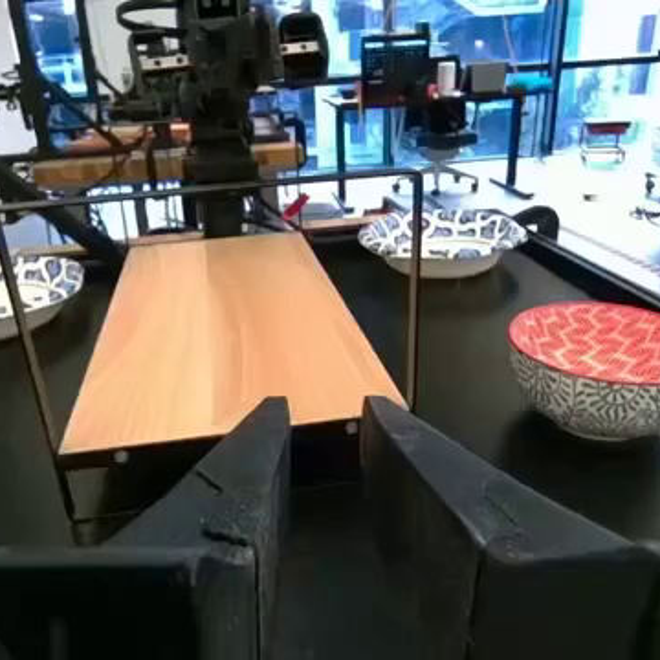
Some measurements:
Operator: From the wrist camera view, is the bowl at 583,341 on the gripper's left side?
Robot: nope
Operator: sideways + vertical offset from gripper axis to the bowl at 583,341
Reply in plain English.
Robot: Shift 21.0 centimeters right and 10.5 centimeters down.
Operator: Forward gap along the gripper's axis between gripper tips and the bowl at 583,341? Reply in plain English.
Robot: 30.7 centimeters forward.
